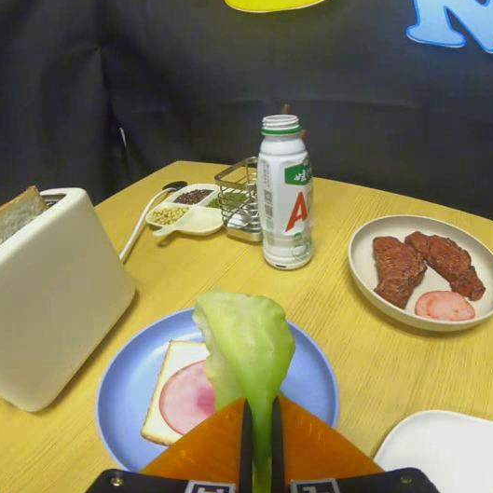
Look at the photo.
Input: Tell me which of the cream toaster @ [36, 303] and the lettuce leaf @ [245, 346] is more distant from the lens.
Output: The more distant is the cream toaster.
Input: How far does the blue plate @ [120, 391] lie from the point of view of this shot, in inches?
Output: Around 9.2 in.
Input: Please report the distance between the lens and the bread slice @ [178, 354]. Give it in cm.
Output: 22.2 cm from the camera.
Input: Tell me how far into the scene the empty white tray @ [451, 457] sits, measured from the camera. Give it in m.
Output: 0.153 m.
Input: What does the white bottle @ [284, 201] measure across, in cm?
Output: 5.9 cm, roughly.
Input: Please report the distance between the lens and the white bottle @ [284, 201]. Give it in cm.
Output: About 31.7 cm.
